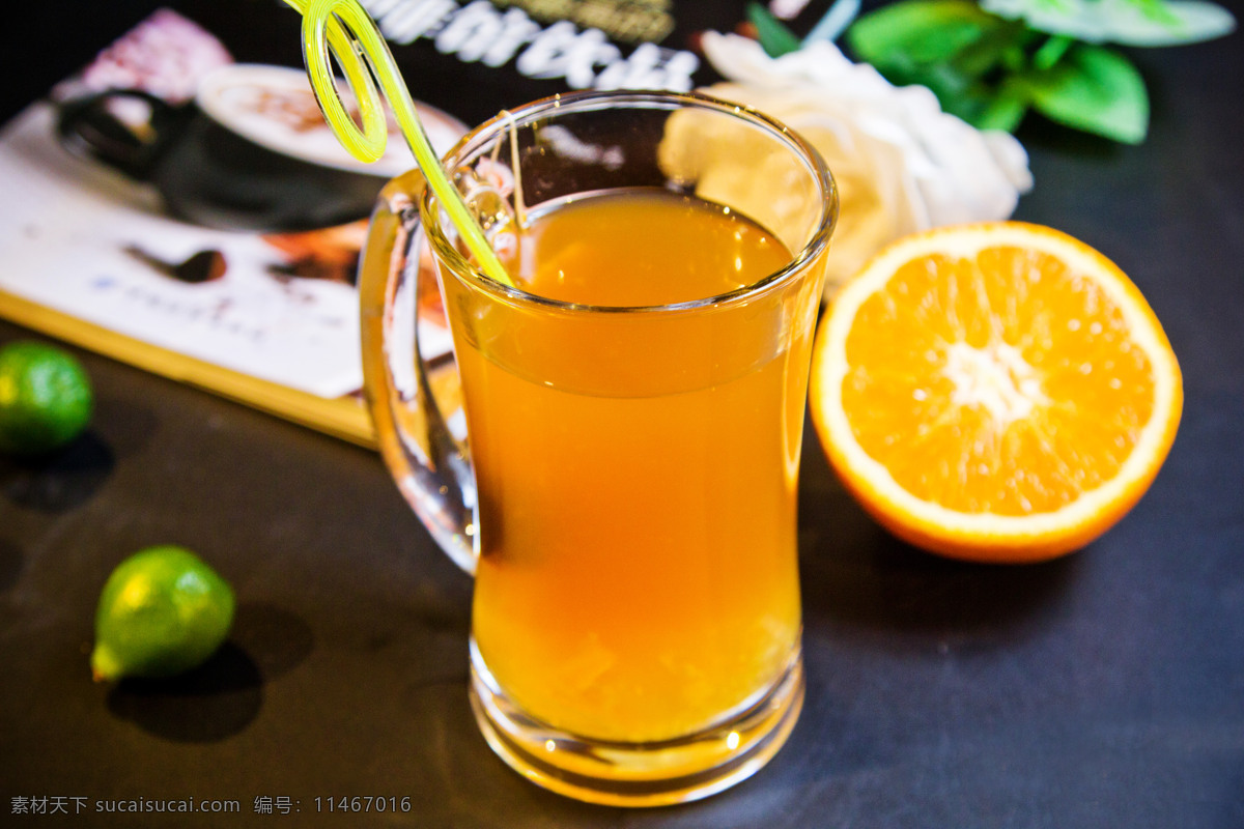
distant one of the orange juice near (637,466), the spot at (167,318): The spot at (167,318).
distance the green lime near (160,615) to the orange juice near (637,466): 113 mm.
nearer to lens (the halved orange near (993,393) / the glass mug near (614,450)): The glass mug.
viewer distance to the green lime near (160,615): 363 mm.
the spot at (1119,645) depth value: 381 mm.
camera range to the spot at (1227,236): 475 mm.
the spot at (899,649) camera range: 381 mm.
